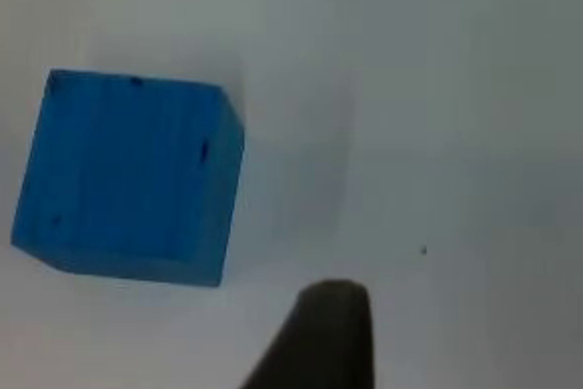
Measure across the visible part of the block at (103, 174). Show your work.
Actual size ~ 6.5 cm
Edges: (26, 166), (237, 188)
Size in pixels = sqrt((237 - 26)**2 + (188 - 166)**2) = 212 px
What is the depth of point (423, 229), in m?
0.381
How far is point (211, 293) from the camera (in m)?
0.375
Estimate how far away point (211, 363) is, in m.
0.367
